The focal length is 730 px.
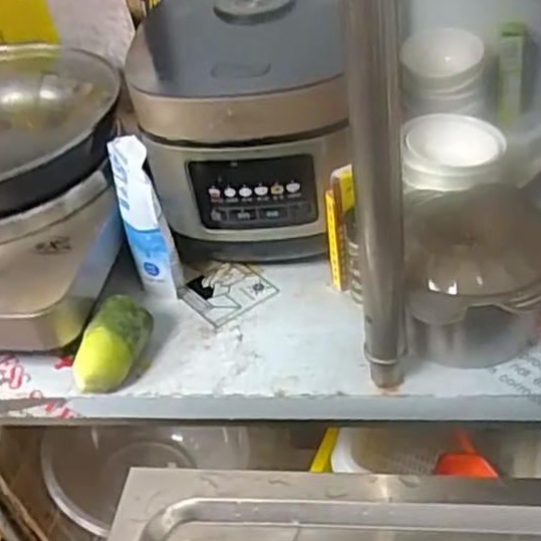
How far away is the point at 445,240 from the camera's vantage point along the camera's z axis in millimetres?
648

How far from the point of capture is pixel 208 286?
0.855 metres

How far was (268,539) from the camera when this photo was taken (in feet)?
1.939

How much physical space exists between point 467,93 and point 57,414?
604mm

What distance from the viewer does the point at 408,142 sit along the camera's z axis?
801 millimetres

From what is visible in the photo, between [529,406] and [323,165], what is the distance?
30.2 cm

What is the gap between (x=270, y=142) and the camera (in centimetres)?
70.7

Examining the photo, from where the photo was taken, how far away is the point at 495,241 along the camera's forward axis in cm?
64.6

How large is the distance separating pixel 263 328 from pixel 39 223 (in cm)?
26.4

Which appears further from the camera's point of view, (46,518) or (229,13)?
(46,518)

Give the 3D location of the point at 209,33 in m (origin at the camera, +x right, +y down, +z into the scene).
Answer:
(-0.070, -0.277, 0.872)

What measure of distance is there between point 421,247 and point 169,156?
0.273 meters

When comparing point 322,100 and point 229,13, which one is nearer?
point 322,100

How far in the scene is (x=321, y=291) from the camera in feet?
2.665

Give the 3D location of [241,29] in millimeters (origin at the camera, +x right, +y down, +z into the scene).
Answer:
(-31, -269, 830)

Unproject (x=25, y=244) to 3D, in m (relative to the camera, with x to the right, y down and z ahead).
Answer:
(-0.254, -0.026, 0.782)

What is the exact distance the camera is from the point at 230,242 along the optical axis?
0.800 meters

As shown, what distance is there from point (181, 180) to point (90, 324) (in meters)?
0.173

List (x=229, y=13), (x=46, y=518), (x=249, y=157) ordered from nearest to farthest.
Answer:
1. (x=249, y=157)
2. (x=229, y=13)
3. (x=46, y=518)

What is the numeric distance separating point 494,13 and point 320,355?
49.1 cm

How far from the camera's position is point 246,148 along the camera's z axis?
2.321ft

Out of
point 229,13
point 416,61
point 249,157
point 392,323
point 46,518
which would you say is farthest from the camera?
point 46,518
